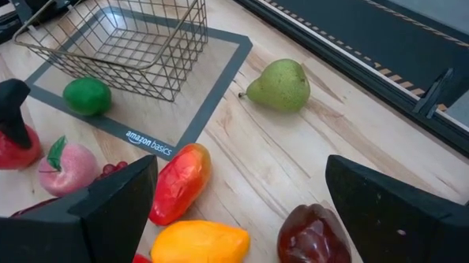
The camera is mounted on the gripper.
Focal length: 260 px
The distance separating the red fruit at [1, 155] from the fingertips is 42.0 centimeters.
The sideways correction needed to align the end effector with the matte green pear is 7.6 centimeters right.
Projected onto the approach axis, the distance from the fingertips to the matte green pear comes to 26.5 centimeters.
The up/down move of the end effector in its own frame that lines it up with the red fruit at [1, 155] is 11.9 centimeters down.
